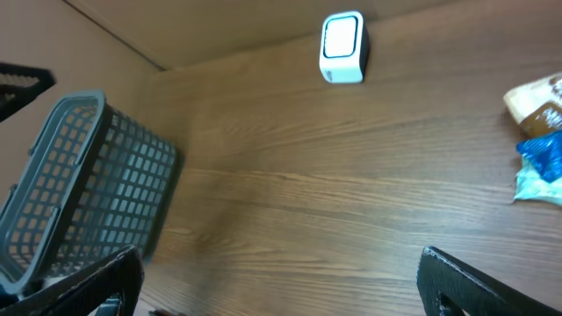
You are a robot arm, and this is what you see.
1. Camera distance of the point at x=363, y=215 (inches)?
Around 20.4 inches
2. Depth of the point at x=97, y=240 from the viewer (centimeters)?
Around 62.0 centimeters
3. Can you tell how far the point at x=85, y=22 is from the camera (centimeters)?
Around 92.3 centimeters
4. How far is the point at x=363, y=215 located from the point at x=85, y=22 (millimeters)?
Around 1040 millimeters
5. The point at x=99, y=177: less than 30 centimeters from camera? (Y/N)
N
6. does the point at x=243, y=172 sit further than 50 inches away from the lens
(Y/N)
N
